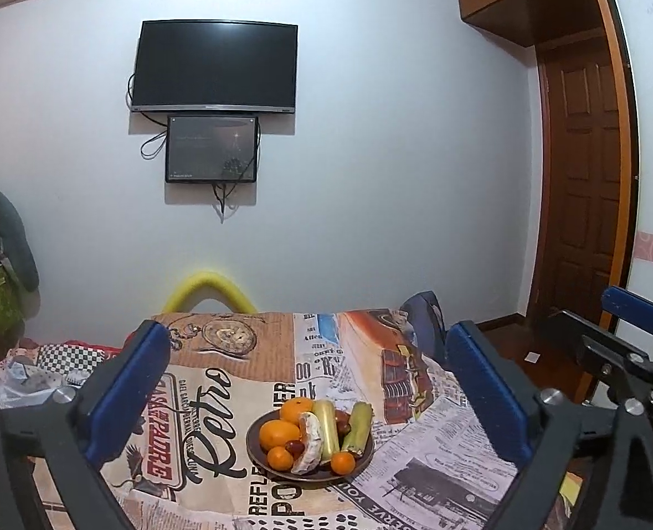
**Question:** I'd like the distance from the camera to the surface at (72, 84). Report lengths in metres. Reply in plain English.
**Answer:** It's about 1.07 m away.

**Question:** Please tell me the depth of the surface at (213, 389) as seen from the camera. Report lengths in metres. Reply in plain English.
**Answer:** Maybe 0.59 m.

**Question:** From the camera, how far is the surface at (346, 484)? Report lengths in metres. Reply in plain English.
**Answer:** Roughly 0.41 m.

**Question:** What's the depth to the surface at (512, 290)? Report lengths in metres. Reply in plain English.
**Answer:** Close to 2.21 m.

